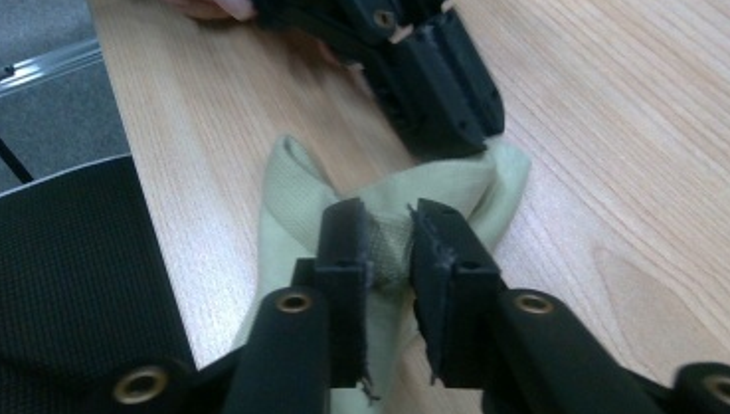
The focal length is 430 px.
Prompt: Is the spot at <687, 222> less than 20 centimetres out from the lens? (Y/N)
Response: Y

Prompt: Taking the spot at <198, 413> as the reference, how far behind it is the spot at <188, 74> in depth? (in cm)
Response: 12.2 centimetres

Prompt: How far back from the lens is the spot at <624, 353>? (in cm)
Response: 12.3 centimetres

Prompt: Which has more distance from the camera: the spot at <26, 337> or the spot at <202, 214>?
Response: the spot at <26, 337>

